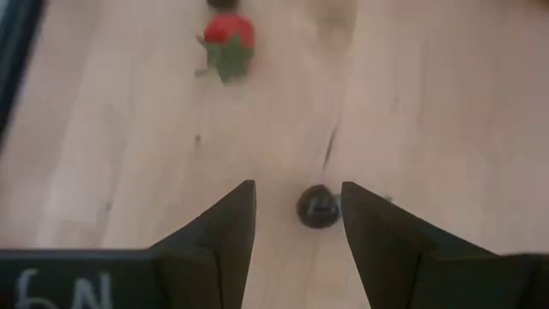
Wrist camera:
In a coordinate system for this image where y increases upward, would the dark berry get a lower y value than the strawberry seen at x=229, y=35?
yes

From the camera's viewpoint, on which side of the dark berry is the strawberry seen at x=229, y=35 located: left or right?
left

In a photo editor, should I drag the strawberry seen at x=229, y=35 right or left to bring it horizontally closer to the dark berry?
right

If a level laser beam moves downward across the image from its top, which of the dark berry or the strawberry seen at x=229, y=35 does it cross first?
the strawberry

